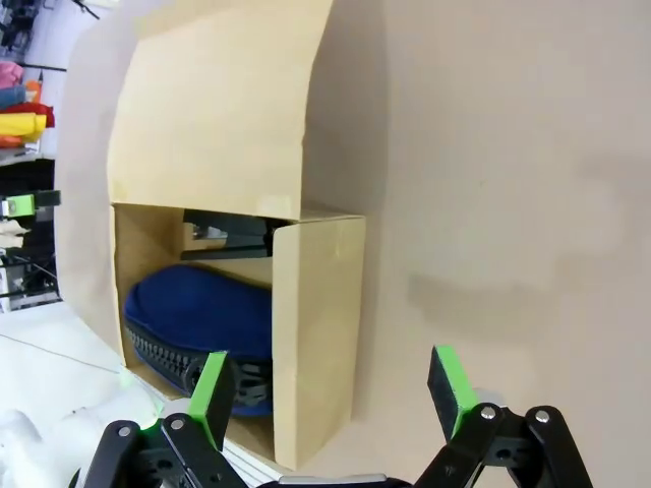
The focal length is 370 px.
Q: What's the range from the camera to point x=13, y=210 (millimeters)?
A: Its depth is about 351 millimeters.
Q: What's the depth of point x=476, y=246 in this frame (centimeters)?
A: About 23.4 centimeters from the camera.
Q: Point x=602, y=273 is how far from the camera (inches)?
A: Somewhere near 7.4 inches.
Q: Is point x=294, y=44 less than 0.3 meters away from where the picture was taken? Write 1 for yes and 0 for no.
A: 1
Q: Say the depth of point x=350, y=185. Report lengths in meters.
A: The camera is 0.279 meters from point x=350, y=185.
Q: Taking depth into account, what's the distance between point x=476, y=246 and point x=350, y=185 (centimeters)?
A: My estimate is 10.5 centimeters.
